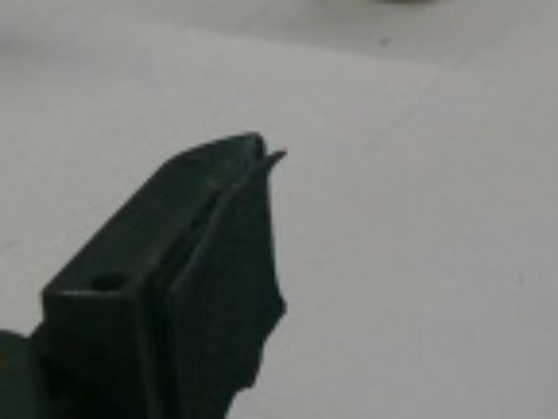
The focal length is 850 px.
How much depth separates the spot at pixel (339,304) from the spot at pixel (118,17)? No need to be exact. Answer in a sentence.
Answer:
Subtracting the depth of the spot at pixel (339,304) from that of the spot at pixel (118,17) gives 9 inches.
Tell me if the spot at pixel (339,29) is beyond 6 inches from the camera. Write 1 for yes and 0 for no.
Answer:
1
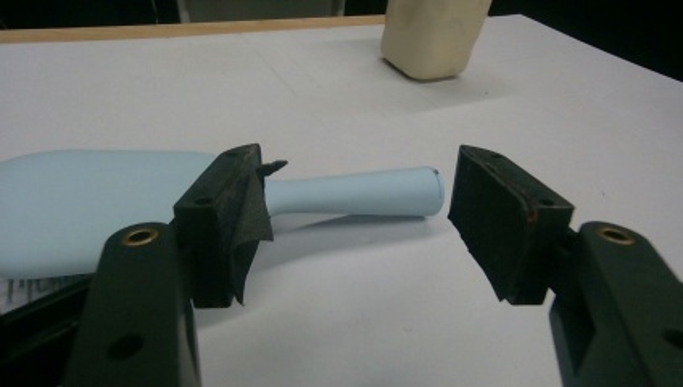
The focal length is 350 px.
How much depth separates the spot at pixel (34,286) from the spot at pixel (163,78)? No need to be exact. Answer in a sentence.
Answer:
Subtracting the depth of the spot at pixel (34,286) from that of the spot at pixel (163,78) gives 6 inches.
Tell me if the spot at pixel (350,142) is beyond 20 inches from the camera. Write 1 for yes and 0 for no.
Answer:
0
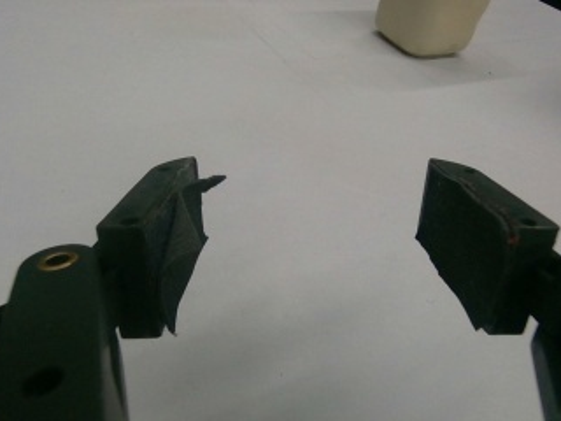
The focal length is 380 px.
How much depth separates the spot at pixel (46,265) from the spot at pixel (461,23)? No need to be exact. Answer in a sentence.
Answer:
Subtracting the depth of the spot at pixel (46,265) from that of the spot at pixel (461,23) gives 11 inches.
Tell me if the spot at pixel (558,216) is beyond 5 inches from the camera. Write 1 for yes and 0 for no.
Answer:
1
